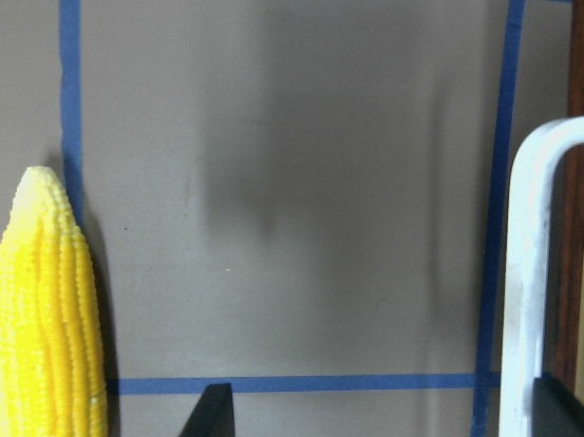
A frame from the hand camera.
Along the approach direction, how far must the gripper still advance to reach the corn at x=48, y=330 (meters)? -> About 0.066 meters.
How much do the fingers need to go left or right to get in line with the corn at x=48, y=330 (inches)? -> About 5.9 inches to the left.
